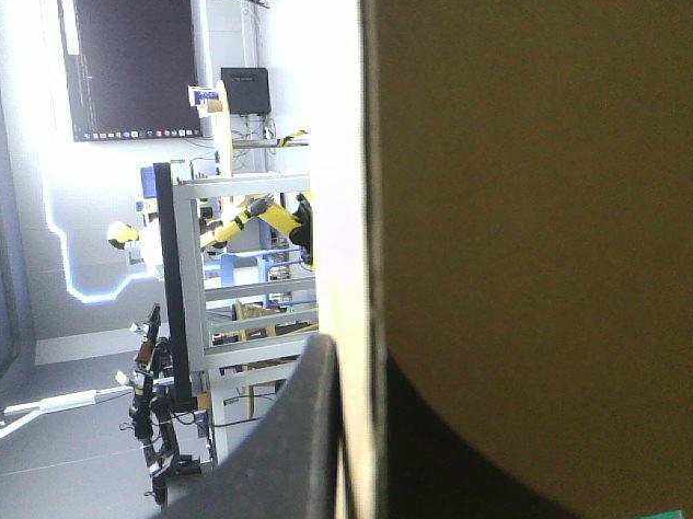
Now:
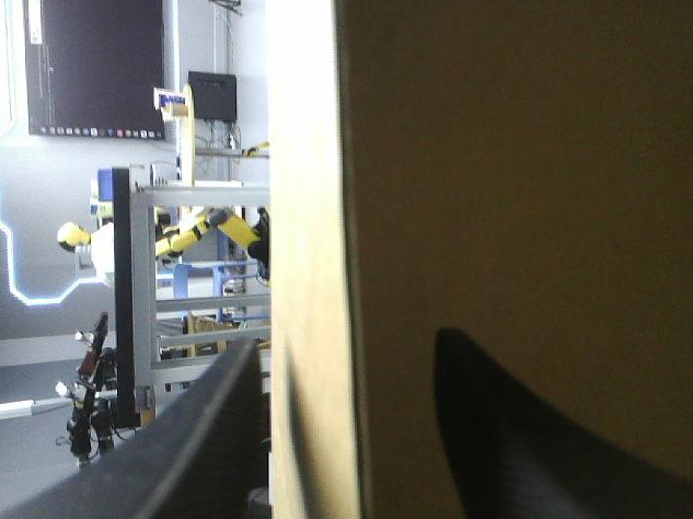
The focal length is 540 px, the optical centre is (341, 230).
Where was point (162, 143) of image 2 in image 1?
[200, 140]
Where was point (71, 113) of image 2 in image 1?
[112, 117]
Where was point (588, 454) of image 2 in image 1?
on the gripper
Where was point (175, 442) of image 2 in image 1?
on the gripper
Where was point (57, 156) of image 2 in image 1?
[102, 159]
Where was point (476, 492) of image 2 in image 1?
on the gripper
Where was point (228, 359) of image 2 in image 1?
on the gripper
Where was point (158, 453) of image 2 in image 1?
on the gripper
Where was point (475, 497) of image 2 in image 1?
on the gripper
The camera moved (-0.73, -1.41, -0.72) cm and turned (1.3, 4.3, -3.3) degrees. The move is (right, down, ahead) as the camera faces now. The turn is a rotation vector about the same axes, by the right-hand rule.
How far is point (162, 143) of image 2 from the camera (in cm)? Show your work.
Match in image 1: (200, 140)
Lens distortion: small
Without the rotation = (200, 140) rotated by (-1.3, -4.3, 3.3) degrees = (162, 141)
Shift in y = 141 - 143 = -2 px, too small to triangulate
Depth ≈ 481.2 cm
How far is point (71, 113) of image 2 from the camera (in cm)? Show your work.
Match in image 1: (112, 117)
Lens distortion: small
Without the rotation = (112, 117) rotated by (-1.3, -4.3, 3.3) degrees = (71, 111)
Shift in y = 111 - 113 = -2 px, too small to triangulate
Depth ≈ 450.7 cm
